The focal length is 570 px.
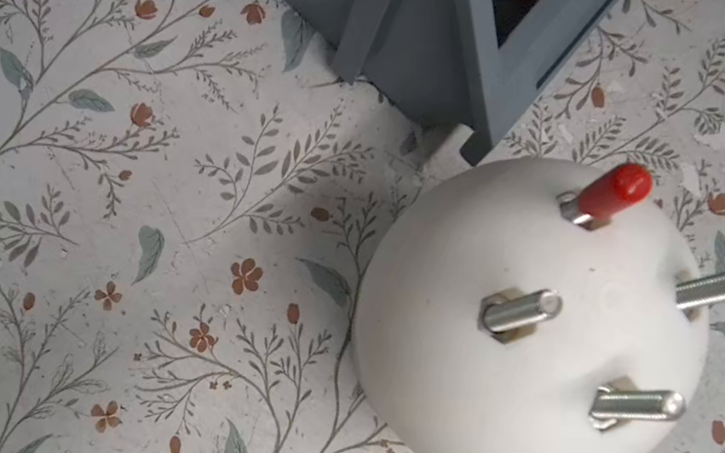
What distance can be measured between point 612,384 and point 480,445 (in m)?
0.042

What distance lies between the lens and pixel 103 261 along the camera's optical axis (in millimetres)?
265

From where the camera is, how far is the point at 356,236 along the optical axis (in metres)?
0.300

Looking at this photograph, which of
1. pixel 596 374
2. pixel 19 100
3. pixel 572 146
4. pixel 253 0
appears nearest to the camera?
pixel 596 374

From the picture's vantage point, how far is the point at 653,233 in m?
0.201

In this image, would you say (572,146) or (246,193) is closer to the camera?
(246,193)

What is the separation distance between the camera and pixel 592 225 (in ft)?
0.633

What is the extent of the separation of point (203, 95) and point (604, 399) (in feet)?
0.728

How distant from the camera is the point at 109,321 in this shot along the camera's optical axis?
0.258 metres

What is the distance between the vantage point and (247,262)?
283 millimetres

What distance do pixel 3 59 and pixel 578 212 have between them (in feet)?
0.890

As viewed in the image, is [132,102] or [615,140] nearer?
[132,102]

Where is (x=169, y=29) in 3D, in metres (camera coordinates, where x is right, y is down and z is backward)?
(-0.103, -0.095, -0.304)

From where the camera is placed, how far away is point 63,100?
0.921ft

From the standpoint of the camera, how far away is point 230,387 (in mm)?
264

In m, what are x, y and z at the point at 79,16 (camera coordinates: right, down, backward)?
(-0.148, -0.102, -0.294)

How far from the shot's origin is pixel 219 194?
0.288m

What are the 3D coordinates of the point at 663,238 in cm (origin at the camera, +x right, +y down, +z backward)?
(8.8, 0.6, -20.2)

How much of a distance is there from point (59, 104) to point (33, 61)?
0.025 meters

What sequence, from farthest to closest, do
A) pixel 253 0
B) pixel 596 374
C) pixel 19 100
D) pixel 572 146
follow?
1. pixel 572 146
2. pixel 253 0
3. pixel 19 100
4. pixel 596 374

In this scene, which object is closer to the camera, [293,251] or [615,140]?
[293,251]

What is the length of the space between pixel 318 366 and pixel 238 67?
0.493 ft

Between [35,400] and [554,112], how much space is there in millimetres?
298
